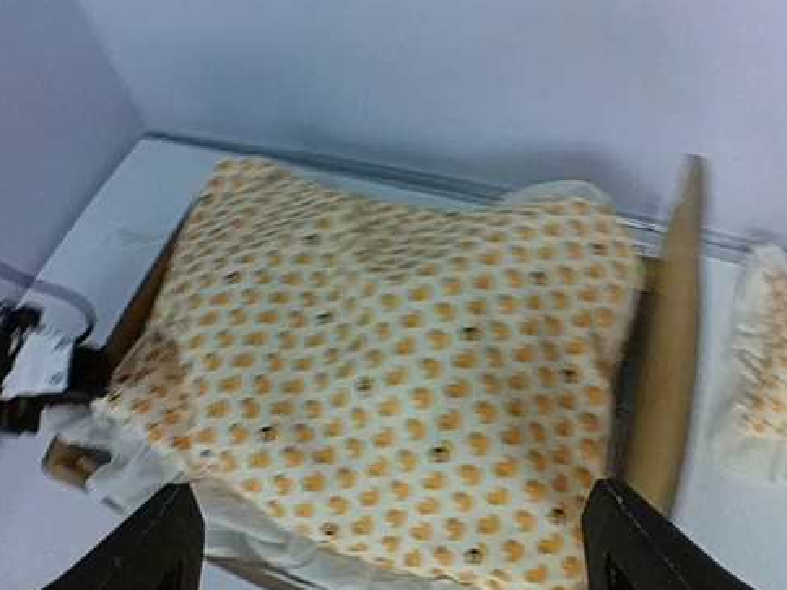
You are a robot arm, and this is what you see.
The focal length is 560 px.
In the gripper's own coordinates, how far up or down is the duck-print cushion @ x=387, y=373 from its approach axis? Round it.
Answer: Down by 0.17 m.
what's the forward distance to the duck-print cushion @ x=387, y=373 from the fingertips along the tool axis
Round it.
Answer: Roughly 0.24 m.
